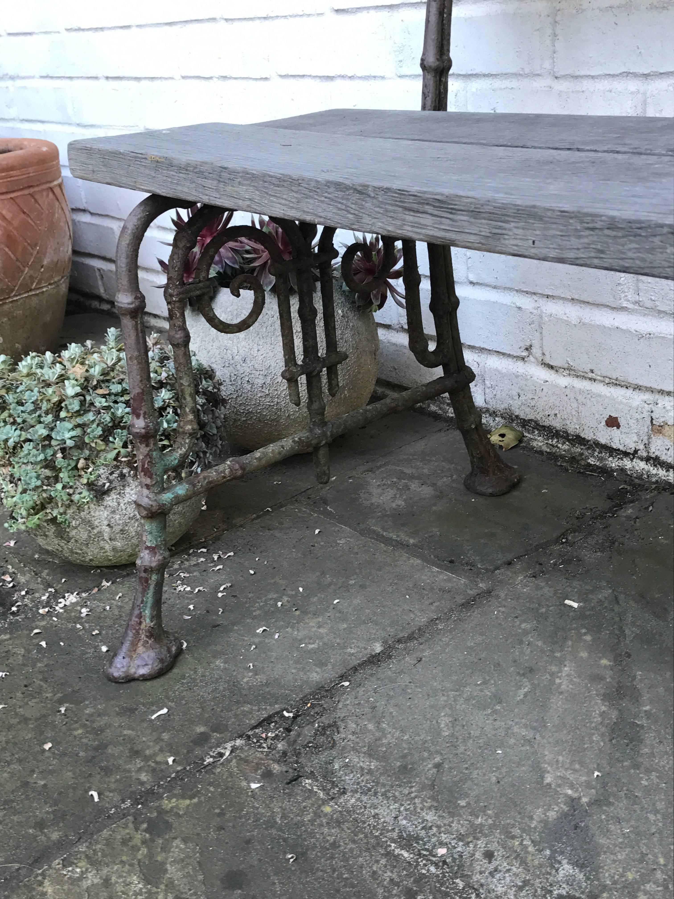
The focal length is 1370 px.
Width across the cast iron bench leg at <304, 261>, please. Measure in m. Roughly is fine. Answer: It measures about 0.5 metres.
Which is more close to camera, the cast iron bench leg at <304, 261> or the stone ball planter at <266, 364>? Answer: The nearer one is the cast iron bench leg.
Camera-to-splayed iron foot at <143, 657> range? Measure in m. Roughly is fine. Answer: The camera is 1.5 metres from the splayed iron foot at <143, 657>.
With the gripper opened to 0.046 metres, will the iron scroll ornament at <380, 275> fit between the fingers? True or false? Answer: false
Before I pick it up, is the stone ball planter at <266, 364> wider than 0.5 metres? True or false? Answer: false
